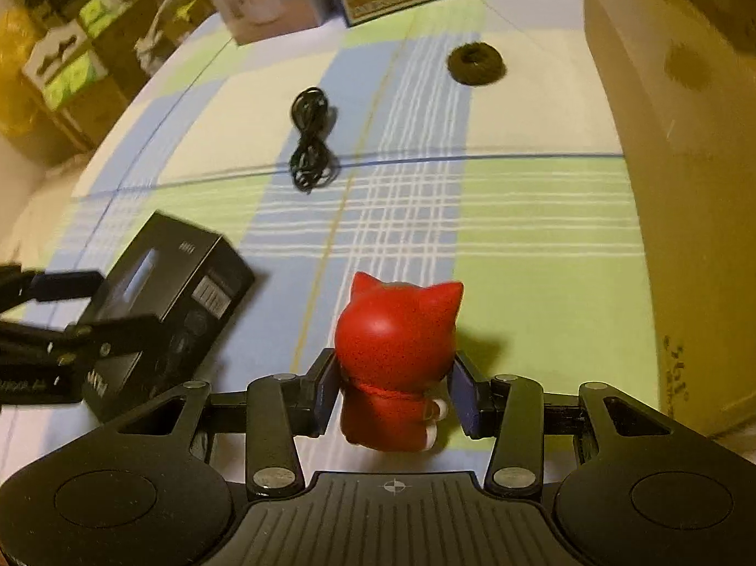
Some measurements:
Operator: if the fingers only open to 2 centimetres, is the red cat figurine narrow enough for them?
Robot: No.
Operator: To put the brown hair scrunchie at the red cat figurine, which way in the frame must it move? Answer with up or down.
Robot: Down.
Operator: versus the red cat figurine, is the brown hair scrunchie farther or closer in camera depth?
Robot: Farther.
